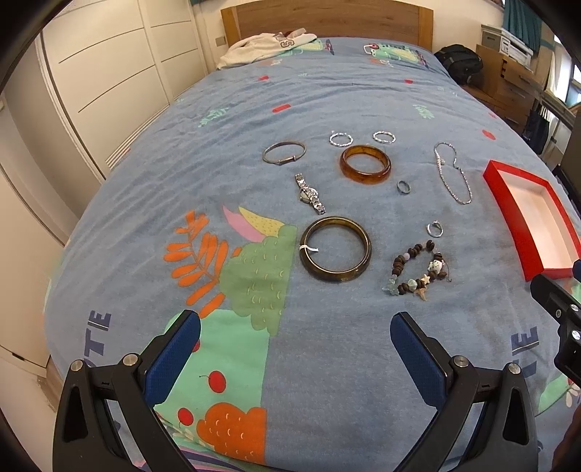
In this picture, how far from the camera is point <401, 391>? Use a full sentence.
In this image, the depth of point <401, 391> is roughly 149 millimeters.

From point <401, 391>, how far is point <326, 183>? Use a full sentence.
Between point <401, 391> and point <326, 183>, the distance is 256 millimeters.

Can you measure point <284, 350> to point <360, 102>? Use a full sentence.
A straight line from point <284, 350> to point <360, 102> would be 531 millimeters long.

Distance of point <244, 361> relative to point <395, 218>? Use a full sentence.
The real-world distance between point <395, 218> and point <244, 361> is approximately 225 millimeters.

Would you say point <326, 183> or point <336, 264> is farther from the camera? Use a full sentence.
Comparing how far point <326, 183> and point <336, 264> are from the camera, the farther is point <326, 183>.

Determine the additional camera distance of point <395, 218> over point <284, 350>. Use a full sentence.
From the viewpoint, point <395, 218> is farther than point <284, 350> by approximately 61 millimeters.

